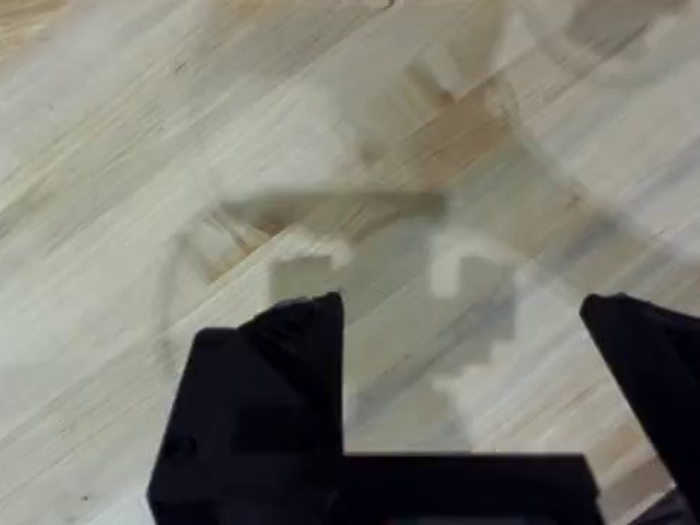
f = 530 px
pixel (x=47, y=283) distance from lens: 401mm
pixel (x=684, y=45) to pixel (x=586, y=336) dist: 245mm
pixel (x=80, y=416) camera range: 403mm
